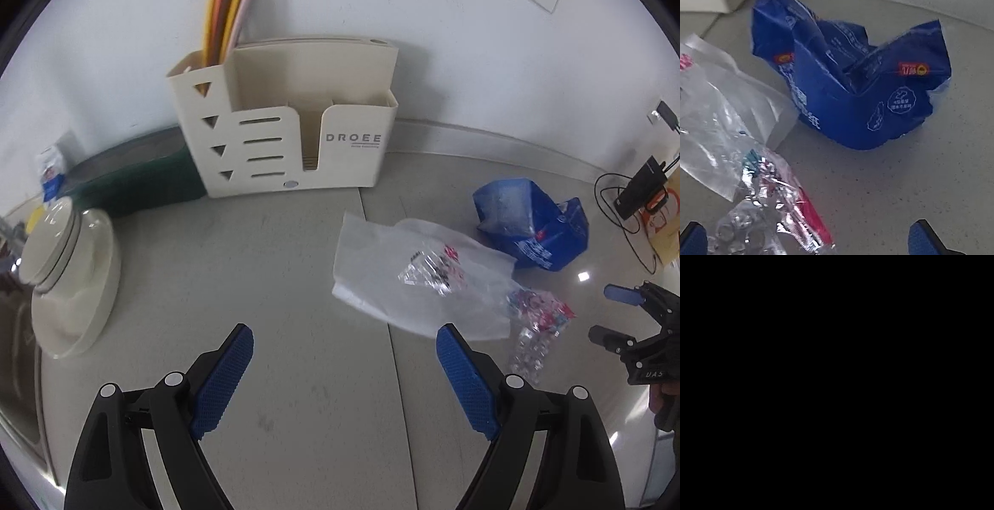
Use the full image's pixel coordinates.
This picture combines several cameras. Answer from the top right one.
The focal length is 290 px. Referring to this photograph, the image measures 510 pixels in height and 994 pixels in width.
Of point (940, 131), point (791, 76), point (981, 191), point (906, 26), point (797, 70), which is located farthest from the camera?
point (906, 26)

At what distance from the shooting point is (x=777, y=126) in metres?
0.222

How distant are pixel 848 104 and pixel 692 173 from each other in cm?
15.3

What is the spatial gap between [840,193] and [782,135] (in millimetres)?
66

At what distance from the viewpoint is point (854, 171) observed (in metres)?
0.213

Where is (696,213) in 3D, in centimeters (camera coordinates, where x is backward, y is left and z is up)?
(-19.6, 11.0, -6.6)

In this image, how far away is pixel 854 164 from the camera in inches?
8.48

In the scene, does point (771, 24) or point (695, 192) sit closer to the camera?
point (771, 24)

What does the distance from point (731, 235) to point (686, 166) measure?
74 mm

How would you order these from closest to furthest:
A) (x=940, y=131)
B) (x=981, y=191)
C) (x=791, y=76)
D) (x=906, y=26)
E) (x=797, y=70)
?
1. (x=797, y=70)
2. (x=791, y=76)
3. (x=981, y=191)
4. (x=940, y=131)
5. (x=906, y=26)

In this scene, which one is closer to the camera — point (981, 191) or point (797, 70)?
point (797, 70)

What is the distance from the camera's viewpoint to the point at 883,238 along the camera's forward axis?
0.187 metres

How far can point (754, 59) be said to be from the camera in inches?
10.85

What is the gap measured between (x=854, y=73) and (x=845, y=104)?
1.6 centimetres

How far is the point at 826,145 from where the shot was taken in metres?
0.224

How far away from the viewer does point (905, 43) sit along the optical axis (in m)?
0.144

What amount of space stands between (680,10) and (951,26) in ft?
1.142

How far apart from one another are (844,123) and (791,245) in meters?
0.095

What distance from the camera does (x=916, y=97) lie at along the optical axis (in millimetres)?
153

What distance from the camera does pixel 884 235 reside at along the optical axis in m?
0.188

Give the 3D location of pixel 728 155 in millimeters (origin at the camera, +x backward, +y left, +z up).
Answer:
(-209, 84, -21)

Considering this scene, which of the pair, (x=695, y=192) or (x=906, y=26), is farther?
(x=906, y=26)

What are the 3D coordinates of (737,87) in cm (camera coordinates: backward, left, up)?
(-20.8, 7.5, 3.2)
